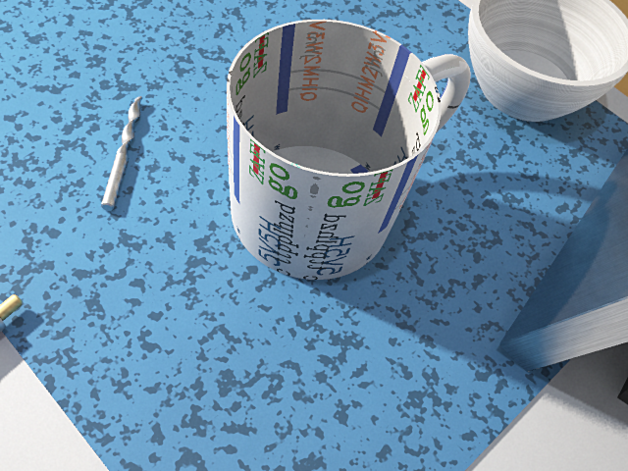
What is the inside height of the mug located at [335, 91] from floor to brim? 7 centimetres
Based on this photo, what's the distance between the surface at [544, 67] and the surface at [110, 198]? 25 centimetres
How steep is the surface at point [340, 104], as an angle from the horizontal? 87°
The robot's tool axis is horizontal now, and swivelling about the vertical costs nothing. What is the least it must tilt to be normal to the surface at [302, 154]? 90°
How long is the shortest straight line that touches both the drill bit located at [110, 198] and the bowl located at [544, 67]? 17 centimetres
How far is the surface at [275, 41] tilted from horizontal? 88°
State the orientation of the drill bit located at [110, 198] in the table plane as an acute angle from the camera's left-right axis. 86°
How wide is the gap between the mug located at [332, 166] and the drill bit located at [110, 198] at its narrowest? 5 centimetres
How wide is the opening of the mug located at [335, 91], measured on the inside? 8 centimetres
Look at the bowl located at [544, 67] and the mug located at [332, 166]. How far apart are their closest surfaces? 3 centimetres
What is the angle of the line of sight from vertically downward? 35°
